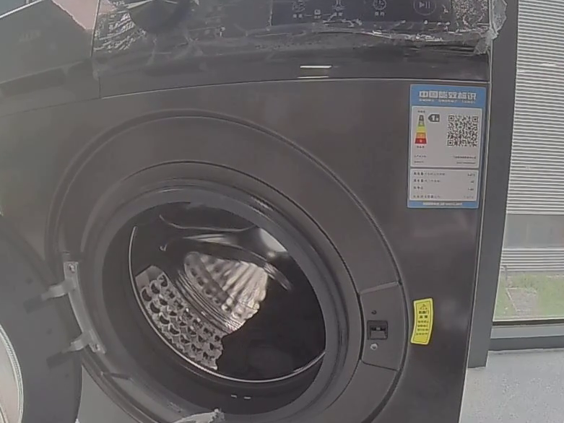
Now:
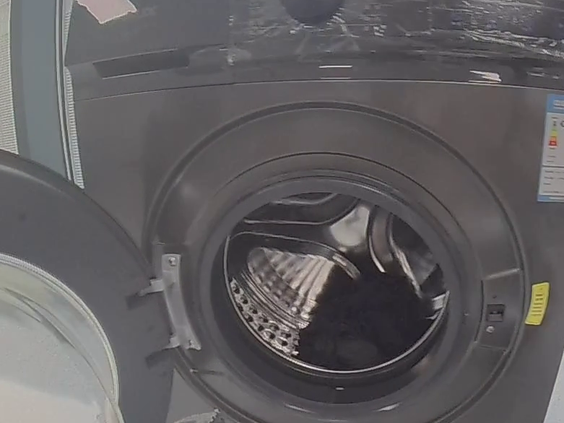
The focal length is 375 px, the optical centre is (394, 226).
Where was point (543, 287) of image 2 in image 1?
[426, 303]
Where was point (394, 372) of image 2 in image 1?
[296, 384]
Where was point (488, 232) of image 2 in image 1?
[359, 242]
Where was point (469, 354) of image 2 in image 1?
[355, 371]
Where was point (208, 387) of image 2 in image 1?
[119, 390]
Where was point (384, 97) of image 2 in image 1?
[231, 102]
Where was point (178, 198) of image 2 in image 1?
[69, 209]
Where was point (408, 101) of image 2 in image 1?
[255, 104]
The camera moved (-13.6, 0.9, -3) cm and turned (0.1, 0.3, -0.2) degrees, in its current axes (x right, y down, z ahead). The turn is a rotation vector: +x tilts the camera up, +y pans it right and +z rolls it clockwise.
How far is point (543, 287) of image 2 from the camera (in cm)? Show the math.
Match in image 1: (426, 303)
Lens distortion: too large to triangulate
Depth by eye ≈ 40.0 cm
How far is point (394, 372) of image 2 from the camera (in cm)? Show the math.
Match in image 1: (296, 384)
Lens distortion: too large to triangulate
Depth by eye ≈ 50.4 cm
